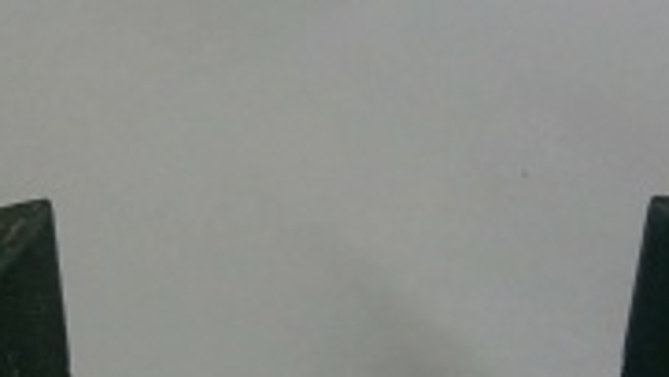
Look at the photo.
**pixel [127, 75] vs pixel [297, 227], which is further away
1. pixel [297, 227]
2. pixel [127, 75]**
2

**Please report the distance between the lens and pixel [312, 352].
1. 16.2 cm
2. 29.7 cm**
1

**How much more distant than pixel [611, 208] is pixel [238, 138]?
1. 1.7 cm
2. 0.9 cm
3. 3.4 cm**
3

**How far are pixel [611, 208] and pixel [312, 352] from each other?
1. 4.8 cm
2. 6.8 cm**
2

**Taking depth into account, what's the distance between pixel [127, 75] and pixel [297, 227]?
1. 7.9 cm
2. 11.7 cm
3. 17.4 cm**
1

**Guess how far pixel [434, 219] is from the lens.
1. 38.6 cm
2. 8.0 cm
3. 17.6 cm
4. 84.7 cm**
3

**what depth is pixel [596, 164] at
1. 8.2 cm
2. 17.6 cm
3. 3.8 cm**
2

